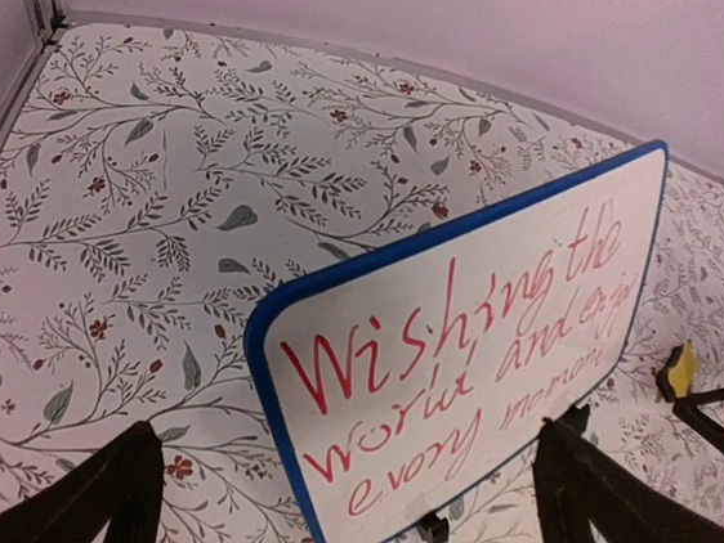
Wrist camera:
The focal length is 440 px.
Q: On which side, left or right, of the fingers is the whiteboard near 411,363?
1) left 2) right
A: 2
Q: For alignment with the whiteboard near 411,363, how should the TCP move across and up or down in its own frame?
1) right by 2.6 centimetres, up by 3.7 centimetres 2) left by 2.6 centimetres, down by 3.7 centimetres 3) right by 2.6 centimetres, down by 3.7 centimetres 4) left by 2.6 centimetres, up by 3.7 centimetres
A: 3
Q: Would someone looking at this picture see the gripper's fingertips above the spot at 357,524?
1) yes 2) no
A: 1
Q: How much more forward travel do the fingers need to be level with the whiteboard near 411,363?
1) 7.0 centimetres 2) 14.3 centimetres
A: 1
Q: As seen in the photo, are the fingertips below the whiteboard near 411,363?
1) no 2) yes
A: 2
